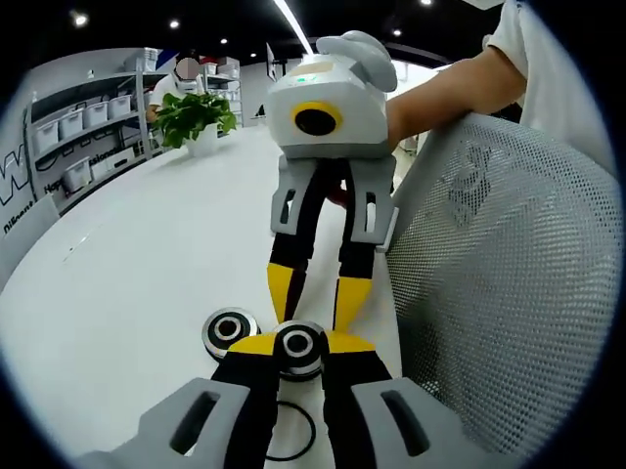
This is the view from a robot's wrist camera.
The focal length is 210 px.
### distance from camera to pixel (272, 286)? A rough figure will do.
About 15 cm.

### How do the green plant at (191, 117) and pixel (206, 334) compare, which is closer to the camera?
The closer one is pixel (206, 334).

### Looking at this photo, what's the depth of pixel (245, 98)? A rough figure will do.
Around 434 cm.

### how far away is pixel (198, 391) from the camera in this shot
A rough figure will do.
Maybe 5 cm.

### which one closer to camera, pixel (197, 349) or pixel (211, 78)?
Pixel (197, 349).

